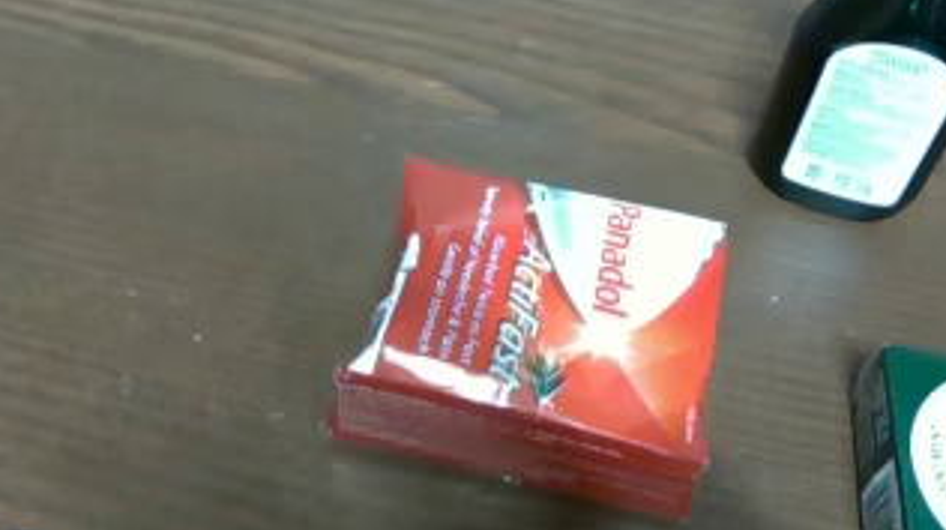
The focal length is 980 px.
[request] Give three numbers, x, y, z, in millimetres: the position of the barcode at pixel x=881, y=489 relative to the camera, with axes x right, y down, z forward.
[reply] (86, 58, 224)
